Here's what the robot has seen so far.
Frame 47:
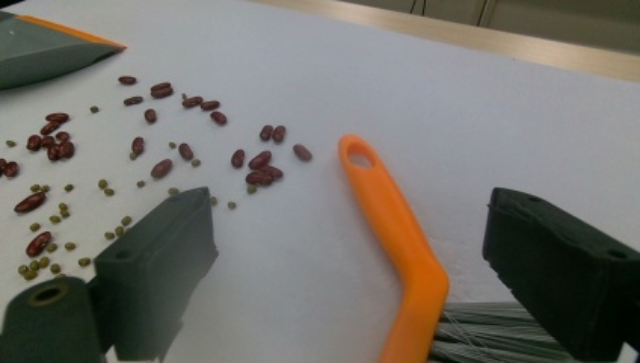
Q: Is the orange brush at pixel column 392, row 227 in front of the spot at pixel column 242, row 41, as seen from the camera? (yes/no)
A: yes
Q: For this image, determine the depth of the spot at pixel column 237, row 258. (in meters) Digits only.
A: 0.170
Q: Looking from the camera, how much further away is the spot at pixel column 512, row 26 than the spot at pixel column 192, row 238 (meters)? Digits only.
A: 1.120
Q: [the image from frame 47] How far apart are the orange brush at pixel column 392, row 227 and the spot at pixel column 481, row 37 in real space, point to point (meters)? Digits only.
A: 0.307
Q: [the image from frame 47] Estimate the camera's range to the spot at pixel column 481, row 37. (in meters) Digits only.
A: 0.364
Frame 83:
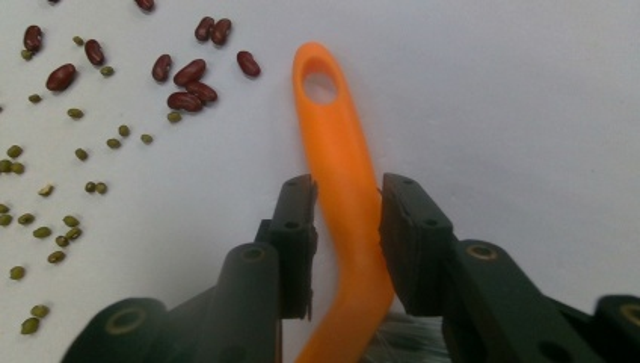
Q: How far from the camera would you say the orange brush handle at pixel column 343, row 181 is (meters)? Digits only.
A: 0.102
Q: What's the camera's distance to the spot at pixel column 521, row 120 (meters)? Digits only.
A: 0.144
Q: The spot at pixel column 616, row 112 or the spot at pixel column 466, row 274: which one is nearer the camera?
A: spot at pixel column 466, row 274
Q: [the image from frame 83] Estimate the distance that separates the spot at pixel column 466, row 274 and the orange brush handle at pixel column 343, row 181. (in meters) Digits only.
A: 0.049
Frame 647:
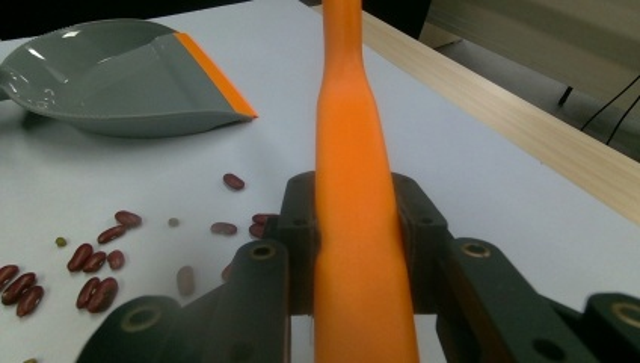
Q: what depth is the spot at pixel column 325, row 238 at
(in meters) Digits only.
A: 0.080
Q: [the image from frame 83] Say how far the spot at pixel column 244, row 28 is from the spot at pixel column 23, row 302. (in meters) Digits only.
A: 0.152
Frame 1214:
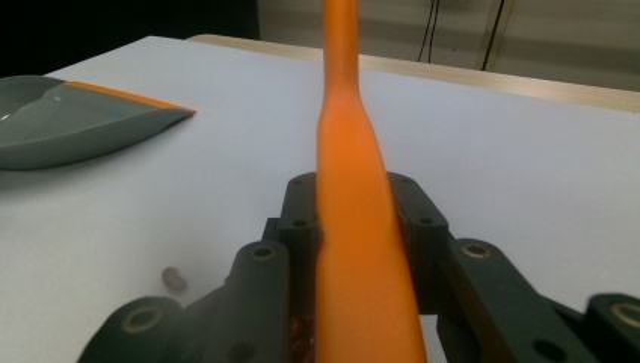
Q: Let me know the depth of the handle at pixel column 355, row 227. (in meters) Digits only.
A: 0.081
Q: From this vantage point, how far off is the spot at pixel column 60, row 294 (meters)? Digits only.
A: 0.159
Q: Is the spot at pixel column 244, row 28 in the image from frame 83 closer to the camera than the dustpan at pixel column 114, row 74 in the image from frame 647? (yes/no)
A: yes
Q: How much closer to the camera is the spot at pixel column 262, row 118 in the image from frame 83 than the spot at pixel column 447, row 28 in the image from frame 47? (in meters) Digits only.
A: 0.235
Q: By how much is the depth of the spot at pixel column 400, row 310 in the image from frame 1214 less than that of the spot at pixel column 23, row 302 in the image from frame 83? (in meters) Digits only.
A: 0.058
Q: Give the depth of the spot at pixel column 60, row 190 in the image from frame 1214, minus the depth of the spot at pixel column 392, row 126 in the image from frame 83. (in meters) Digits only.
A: 0.075
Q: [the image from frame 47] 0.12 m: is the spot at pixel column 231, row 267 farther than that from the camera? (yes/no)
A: yes
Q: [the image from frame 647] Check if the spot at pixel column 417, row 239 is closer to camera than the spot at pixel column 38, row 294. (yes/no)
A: yes
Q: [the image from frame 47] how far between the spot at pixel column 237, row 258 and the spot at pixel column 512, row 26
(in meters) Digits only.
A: 1.414
